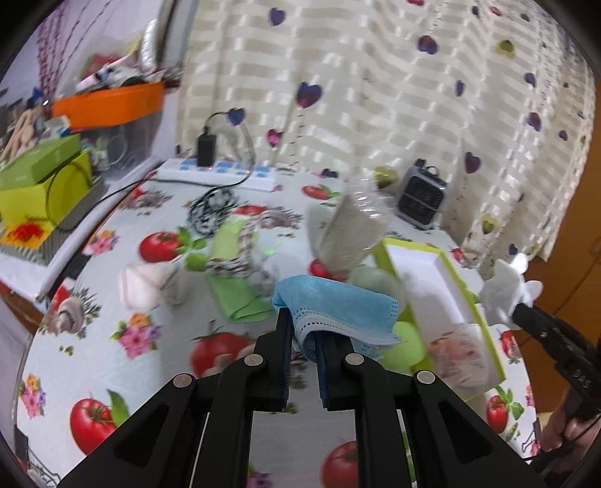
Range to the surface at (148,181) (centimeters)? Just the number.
39.7
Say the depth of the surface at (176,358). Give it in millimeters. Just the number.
185
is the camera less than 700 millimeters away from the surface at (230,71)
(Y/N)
Y
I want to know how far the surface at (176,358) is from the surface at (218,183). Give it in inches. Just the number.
13.9
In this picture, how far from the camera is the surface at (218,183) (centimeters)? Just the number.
43.3
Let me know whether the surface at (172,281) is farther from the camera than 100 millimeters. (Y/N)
Y
